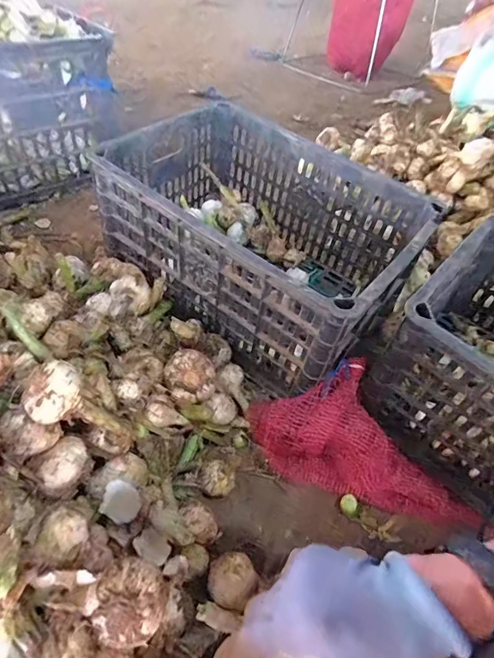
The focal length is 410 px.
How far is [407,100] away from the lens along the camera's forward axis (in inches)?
56.56

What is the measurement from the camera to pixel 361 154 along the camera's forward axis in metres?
0.976

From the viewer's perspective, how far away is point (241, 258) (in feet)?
1.537

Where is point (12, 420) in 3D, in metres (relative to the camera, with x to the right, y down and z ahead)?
(-0.204, 0.080, 0.354)

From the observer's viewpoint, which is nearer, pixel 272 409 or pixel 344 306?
pixel 344 306

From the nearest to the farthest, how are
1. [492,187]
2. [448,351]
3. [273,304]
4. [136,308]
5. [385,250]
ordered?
[448,351]
[273,304]
[136,308]
[385,250]
[492,187]

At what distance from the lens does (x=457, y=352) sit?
415 mm

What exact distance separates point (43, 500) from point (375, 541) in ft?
1.226

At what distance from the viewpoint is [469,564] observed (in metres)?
0.268

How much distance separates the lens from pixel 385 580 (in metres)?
0.266

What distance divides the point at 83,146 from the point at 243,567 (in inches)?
32.09

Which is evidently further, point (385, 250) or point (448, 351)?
point (385, 250)

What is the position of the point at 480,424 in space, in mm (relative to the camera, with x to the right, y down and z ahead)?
(263, 108, 457)

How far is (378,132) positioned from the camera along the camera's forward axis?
1.002 m

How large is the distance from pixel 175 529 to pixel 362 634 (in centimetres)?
22.0

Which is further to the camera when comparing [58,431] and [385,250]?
[385,250]

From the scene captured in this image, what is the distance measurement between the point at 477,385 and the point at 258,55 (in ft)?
6.132

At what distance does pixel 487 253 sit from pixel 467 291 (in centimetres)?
8.3

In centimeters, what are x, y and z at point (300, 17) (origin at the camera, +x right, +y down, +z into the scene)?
(28.2, -164.2, 213.5)

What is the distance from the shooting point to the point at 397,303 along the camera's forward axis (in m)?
0.743

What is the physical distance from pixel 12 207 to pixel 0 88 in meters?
0.210

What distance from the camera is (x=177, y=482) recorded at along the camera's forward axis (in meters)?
0.480

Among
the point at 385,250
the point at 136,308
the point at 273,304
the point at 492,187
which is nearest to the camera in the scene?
the point at 273,304
